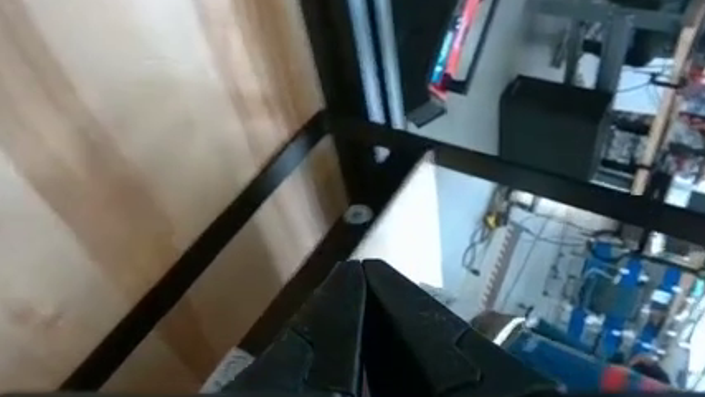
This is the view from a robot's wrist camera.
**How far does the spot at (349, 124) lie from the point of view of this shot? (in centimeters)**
19.7 centimeters

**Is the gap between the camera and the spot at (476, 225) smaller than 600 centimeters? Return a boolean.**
true

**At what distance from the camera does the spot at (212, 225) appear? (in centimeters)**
16.5 centimeters

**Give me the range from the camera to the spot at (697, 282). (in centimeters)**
353.6 centimeters

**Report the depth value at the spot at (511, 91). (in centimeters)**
323.8 centimeters

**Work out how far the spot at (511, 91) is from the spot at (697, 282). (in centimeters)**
173.8 centimeters

